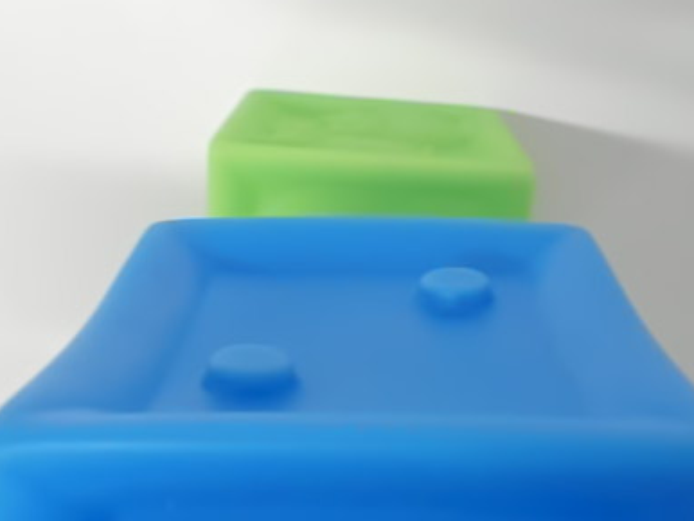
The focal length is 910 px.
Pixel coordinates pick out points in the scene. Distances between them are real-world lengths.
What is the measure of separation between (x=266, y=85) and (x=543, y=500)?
0.436 ft

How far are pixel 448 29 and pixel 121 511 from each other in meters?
0.135

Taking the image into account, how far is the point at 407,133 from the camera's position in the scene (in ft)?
0.535

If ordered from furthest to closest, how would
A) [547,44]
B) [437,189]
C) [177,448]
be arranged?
[547,44]
[437,189]
[177,448]

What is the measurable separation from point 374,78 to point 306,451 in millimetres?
128

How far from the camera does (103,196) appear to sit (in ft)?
0.646

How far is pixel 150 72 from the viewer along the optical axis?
18.8 centimetres

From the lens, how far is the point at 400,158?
14.3 cm

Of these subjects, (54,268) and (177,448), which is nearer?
(177,448)

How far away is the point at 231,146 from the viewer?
142mm

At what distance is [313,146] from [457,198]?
0.081ft

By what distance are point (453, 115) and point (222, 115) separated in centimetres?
4.9

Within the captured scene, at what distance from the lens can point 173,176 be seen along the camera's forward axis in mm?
195

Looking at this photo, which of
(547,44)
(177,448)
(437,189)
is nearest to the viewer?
(177,448)

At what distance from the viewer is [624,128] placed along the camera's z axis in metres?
0.188

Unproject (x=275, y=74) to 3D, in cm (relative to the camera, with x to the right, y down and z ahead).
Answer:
(-1.5, -3.9, 18.7)

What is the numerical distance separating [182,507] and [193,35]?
0.132m

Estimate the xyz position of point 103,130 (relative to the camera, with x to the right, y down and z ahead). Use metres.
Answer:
(-0.051, -0.027, 0.192)

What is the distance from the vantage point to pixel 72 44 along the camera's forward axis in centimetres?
18.7

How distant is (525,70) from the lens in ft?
0.607

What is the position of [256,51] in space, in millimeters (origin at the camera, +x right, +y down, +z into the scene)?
(-19, -43, 186)

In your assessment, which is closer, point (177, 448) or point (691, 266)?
point (177, 448)

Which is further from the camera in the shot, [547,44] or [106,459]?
[547,44]
